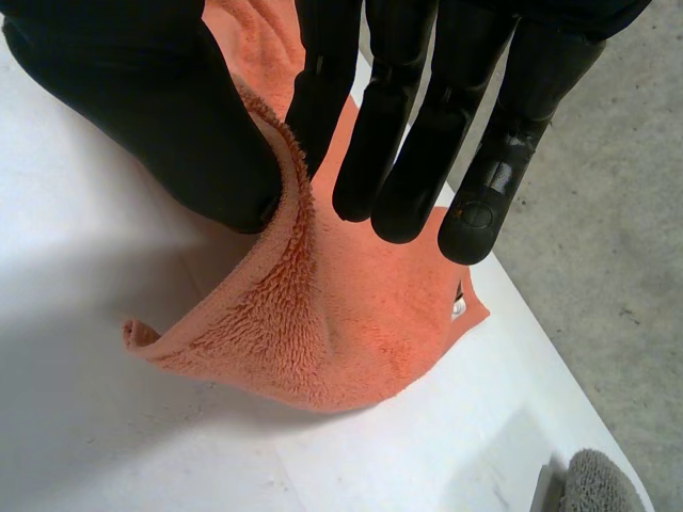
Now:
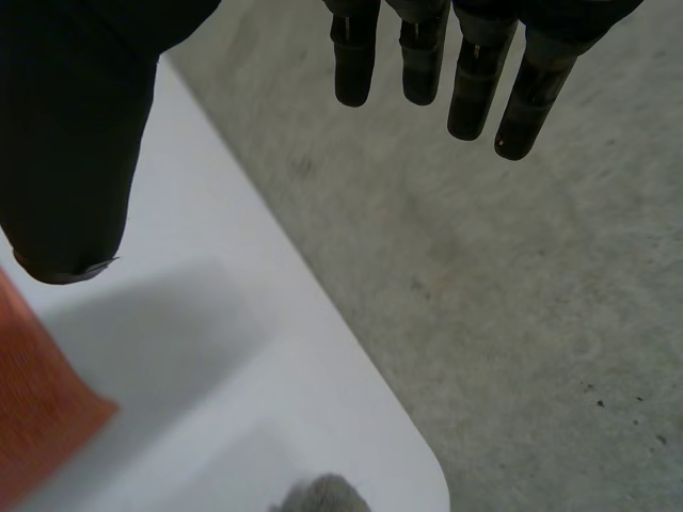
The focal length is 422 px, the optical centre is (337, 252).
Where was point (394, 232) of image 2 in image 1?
[604, 263]
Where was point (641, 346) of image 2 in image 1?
out of view
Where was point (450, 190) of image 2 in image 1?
[668, 228]
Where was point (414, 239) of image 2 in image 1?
[625, 270]
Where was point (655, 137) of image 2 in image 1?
out of view
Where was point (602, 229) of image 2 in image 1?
out of view
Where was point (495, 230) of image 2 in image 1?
out of view
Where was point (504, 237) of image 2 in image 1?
out of view
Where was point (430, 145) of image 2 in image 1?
[648, 187]
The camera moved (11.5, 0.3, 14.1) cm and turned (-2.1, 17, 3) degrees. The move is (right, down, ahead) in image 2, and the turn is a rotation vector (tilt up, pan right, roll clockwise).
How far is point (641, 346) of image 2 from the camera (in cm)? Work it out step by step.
In image 1: out of view, so can't triangulate
Estimated depth ≈ 46.7 cm
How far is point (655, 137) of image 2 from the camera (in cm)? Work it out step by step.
In image 1: out of view, so can't triangulate
Estimated depth ≈ 43.2 cm
